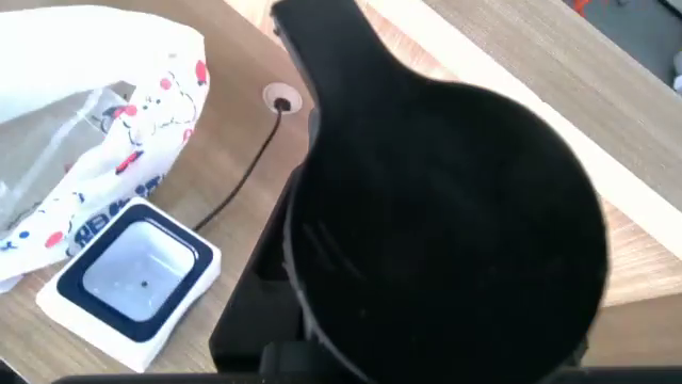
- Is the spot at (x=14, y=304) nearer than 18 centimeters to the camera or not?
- no
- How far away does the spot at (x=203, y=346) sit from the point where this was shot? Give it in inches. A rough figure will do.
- 13 inches
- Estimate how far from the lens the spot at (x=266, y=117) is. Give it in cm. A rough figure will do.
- 50 centimeters
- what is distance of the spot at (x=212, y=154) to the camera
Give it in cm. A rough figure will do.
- 44 centimeters
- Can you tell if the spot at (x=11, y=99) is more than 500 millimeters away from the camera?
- no
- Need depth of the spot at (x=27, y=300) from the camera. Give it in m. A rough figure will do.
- 0.30 meters
